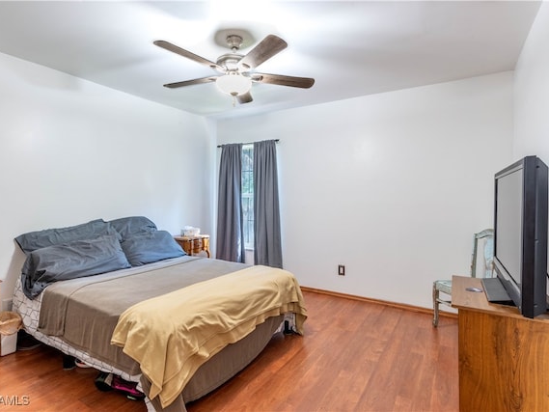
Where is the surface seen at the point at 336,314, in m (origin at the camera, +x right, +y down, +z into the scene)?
(0.68, 1.19, 3.42)

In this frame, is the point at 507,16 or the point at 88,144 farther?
the point at 88,144

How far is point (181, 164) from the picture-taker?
4.48 meters

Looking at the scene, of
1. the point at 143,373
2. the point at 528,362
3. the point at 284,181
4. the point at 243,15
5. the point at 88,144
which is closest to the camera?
the point at 528,362

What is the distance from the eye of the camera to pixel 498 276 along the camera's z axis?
209 cm

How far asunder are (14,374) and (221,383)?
5.08ft

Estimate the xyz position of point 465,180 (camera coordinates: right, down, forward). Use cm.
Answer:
(200, -26, 326)

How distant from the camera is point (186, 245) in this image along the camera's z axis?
13.6 ft

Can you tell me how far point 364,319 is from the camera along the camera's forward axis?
3251mm

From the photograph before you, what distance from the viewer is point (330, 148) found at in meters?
4.06

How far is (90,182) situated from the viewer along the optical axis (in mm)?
3365

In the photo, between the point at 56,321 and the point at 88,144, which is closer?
the point at 56,321

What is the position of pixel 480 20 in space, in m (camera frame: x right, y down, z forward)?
(1.42, -1.29, 2.16)

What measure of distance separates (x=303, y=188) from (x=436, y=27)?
7.95 ft

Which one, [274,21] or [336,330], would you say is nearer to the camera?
[274,21]

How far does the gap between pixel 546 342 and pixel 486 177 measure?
2.19 metres

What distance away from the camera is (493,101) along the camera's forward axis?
3106mm

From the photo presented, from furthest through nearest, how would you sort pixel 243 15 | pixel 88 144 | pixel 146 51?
pixel 88 144, pixel 146 51, pixel 243 15

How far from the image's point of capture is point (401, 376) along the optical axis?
224 centimetres

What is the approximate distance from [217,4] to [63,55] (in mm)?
1665

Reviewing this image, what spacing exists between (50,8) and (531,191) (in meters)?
2.94

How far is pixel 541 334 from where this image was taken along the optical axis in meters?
1.41

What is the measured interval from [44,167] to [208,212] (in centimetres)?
235
